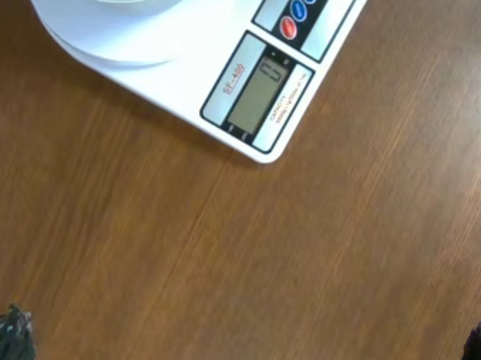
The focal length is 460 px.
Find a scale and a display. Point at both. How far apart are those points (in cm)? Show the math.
Scale: at (224, 59), depth ≈ 31.2 cm
Display: at (269, 76), depth ≈ 31.7 cm
Offset across the image ≈ 3.3 cm
Depth offset = 31.7 − 31.2 = 0.5 cm
Total distance = √(offset across the image² + depth offset²) = √(3.3² + 0.5²) = 3.3 cm
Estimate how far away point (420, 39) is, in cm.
33.9
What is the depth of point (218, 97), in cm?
31.2
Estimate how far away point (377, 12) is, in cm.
33.9
